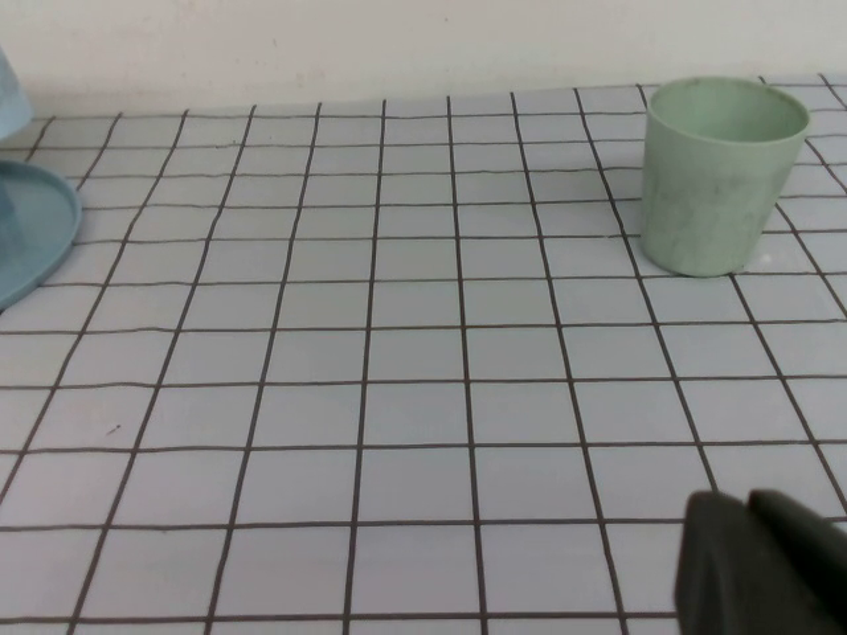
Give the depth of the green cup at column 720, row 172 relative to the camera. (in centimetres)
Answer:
around 36 cm
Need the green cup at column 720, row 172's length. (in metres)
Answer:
around 0.10 m
